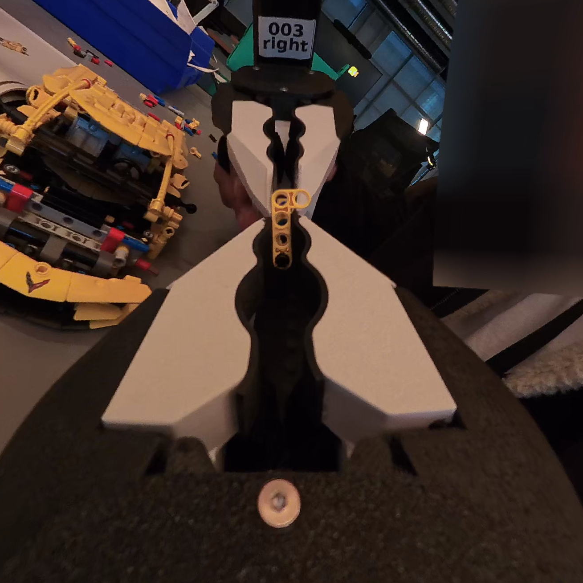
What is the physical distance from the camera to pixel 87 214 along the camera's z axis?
19.9 centimetres

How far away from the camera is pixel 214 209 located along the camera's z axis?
15.49 inches

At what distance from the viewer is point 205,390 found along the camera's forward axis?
71 millimetres

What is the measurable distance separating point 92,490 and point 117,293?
0.449 ft

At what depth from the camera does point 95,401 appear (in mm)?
69

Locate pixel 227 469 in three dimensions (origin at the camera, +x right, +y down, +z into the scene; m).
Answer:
(-0.032, 0.086, 0.188)

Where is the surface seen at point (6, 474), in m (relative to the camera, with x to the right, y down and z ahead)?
(-0.045, 0.028, 0.059)

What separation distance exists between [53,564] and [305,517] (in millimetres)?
32

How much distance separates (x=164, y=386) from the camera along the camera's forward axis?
72 millimetres

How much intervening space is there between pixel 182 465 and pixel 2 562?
0.024m

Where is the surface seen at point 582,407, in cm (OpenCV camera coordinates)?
(17.5, 6.7, 22.8)

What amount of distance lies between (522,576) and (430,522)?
0.035 feet

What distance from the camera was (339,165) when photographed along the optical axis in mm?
363

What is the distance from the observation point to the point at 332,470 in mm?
211

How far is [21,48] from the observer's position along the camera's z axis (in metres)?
0.336

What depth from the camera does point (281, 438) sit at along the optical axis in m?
0.208

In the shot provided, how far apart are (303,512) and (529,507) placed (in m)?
0.034

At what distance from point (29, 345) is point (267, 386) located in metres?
0.127
